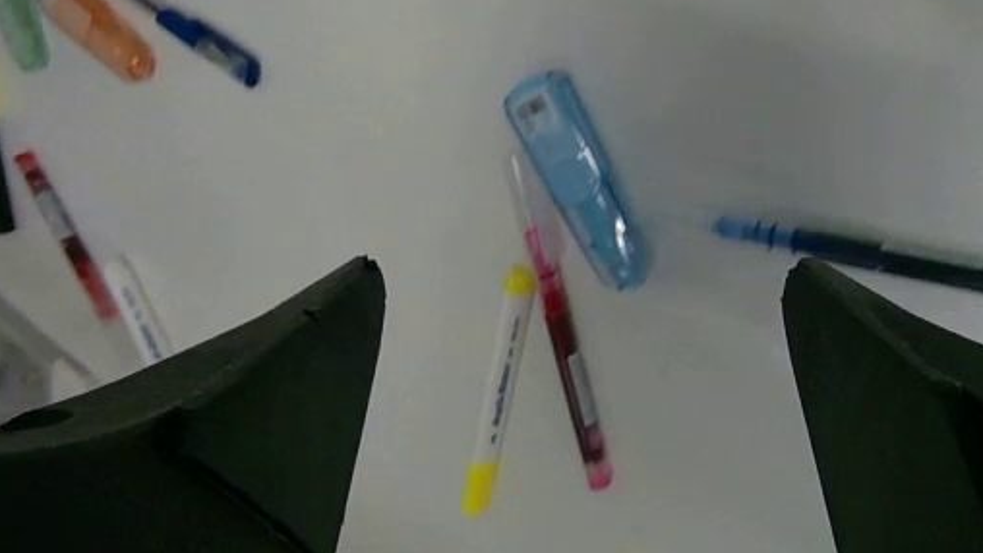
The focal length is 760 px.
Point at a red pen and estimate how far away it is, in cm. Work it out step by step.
Position in the image: (538, 221)
Edges: (521, 153), (607, 486)
Size in the image = √((607 - 521)² + (486 - 153)²) = 344 px
Physical size ≈ 14.0 cm
Depth = focal length · physical size / size in the image = 760 · 14.0 / 344 = 30.9 cm
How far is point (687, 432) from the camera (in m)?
0.289
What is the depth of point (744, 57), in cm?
25.0
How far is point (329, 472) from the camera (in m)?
0.117
